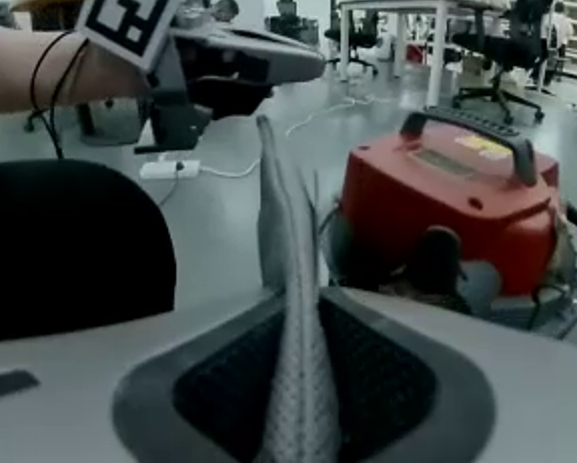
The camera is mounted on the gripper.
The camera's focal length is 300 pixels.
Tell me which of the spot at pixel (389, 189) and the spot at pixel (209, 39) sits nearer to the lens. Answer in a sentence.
Of the two, the spot at pixel (389, 189) and the spot at pixel (209, 39), the one nearest the camera is the spot at pixel (209, 39).
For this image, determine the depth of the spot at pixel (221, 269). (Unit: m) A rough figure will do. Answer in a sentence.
The scene depth at the spot at pixel (221, 269) is 0.80 m.
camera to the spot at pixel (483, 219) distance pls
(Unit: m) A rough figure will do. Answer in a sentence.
In camera coordinates, the spot at pixel (483, 219) has a depth of 0.19 m.
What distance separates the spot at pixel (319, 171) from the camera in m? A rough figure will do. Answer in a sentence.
Along the camera's viewing axis, the spot at pixel (319, 171) is 1.17 m out.
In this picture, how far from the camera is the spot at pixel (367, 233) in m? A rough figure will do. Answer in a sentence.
The spot at pixel (367, 233) lies at roughly 0.27 m from the camera.
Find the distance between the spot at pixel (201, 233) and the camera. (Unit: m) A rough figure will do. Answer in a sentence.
The scene depth at the spot at pixel (201, 233) is 0.91 m.
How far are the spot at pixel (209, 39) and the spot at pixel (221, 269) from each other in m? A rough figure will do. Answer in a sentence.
A straight line from the spot at pixel (209, 39) to the spot at pixel (221, 269) would be 0.67 m long.
